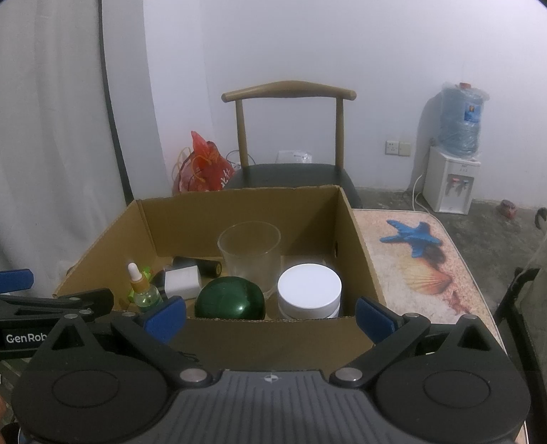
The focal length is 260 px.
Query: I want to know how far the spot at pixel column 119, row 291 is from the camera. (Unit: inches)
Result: The camera is 12.1 in from the spot at pixel column 119, row 291.
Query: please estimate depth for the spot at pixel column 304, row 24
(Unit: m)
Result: About 1.186 m.
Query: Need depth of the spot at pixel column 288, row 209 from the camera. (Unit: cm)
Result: The camera is 35.8 cm from the spot at pixel column 288, row 209.
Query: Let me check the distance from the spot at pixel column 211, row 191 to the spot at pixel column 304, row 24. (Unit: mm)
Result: Straight line: 1381 mm.
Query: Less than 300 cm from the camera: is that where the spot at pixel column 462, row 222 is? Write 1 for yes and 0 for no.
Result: 1
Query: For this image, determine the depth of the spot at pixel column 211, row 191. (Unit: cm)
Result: Close to 35.4 cm.
